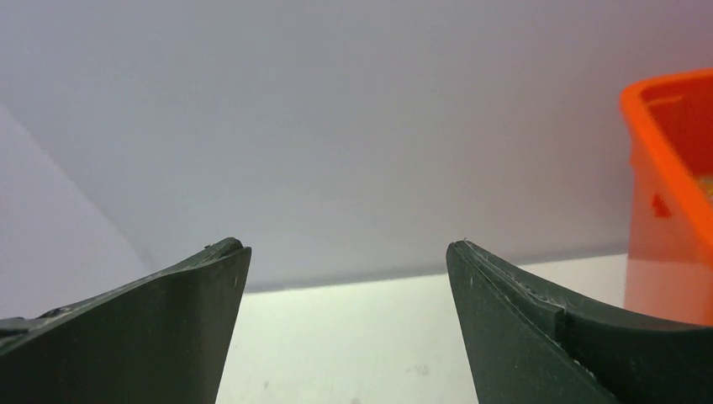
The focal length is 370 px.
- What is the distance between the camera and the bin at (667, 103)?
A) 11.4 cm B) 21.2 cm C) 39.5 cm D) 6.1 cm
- C) 39.5 cm
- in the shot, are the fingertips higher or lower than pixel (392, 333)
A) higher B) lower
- A) higher
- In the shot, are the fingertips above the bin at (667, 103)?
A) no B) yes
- A) no
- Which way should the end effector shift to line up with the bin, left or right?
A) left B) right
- B) right
